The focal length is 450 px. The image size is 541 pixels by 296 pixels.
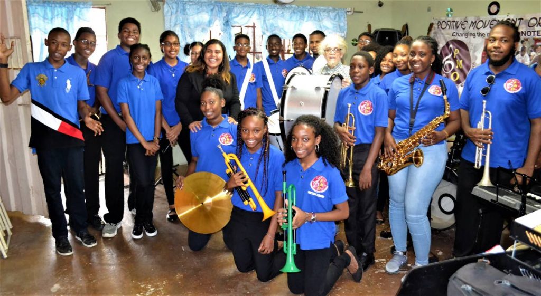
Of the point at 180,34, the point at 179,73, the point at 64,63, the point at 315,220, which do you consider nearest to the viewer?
the point at 315,220

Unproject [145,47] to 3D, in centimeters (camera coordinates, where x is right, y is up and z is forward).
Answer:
(-121, 97, 438)

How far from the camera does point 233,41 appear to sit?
8180 mm

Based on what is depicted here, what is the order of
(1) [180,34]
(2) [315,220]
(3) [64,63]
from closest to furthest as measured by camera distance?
(2) [315,220] → (3) [64,63] → (1) [180,34]

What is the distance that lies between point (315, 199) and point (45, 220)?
131 inches

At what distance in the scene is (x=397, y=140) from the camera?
3.75 m

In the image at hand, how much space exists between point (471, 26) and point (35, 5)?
266 inches

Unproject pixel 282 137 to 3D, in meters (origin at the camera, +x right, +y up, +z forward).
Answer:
(0.13, 0.12, 5.00)

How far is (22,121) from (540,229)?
485 centimetres

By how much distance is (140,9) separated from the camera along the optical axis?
787cm

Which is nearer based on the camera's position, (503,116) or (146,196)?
(503,116)

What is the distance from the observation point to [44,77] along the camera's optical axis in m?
4.01

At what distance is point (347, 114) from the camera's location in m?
3.78

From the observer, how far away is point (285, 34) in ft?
27.9

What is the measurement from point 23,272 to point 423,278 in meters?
3.43

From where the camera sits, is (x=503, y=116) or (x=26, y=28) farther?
(x=26, y=28)

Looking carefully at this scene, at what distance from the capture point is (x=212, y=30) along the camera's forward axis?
314 inches

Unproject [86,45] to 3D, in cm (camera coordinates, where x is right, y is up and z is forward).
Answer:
(-183, 102, 452)

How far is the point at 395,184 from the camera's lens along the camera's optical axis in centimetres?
375

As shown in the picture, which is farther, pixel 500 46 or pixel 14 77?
pixel 14 77

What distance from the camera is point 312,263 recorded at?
131 inches

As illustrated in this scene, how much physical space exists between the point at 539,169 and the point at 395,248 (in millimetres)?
1355

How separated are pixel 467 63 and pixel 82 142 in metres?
5.89
